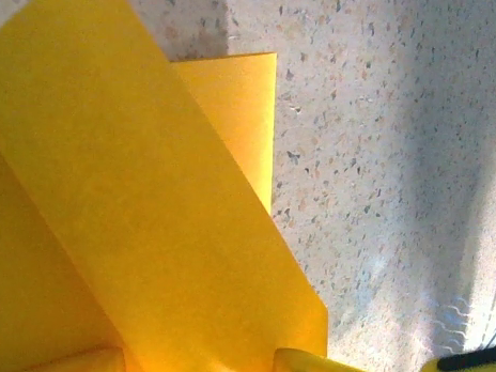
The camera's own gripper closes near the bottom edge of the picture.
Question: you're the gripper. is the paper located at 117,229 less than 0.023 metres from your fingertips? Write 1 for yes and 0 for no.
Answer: 0

